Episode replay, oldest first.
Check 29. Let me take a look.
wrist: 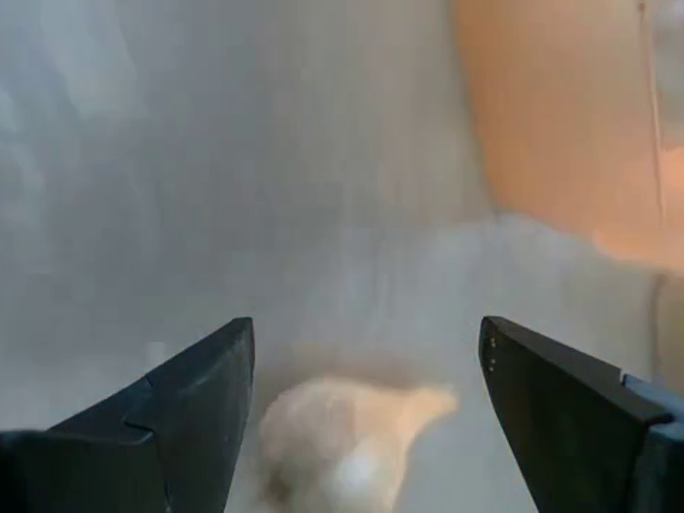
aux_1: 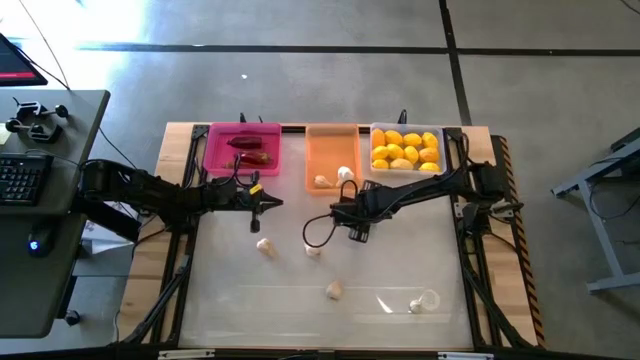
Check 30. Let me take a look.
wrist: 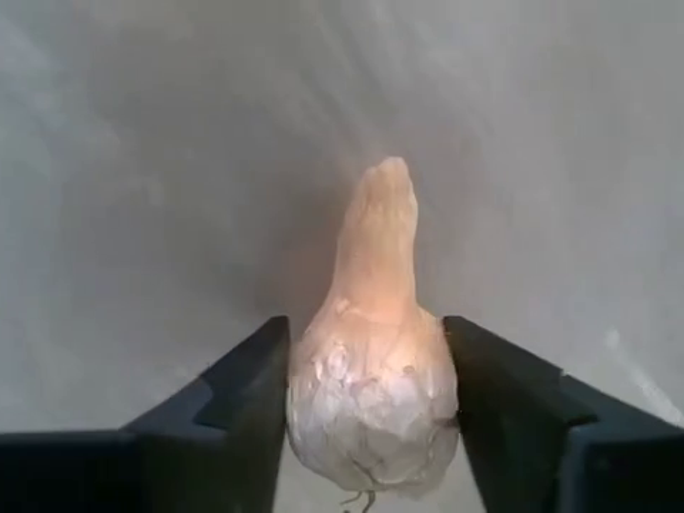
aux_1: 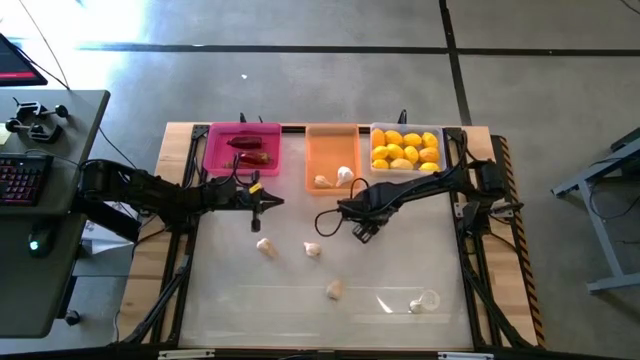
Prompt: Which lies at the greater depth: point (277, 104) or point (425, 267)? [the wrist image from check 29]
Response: point (425, 267)

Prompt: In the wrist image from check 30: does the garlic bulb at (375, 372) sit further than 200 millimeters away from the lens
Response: Nope.

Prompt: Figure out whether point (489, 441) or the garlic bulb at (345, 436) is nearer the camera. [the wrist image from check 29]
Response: garlic bulb at (345, 436)

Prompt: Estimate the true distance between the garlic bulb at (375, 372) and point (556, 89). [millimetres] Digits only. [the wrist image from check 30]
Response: 84

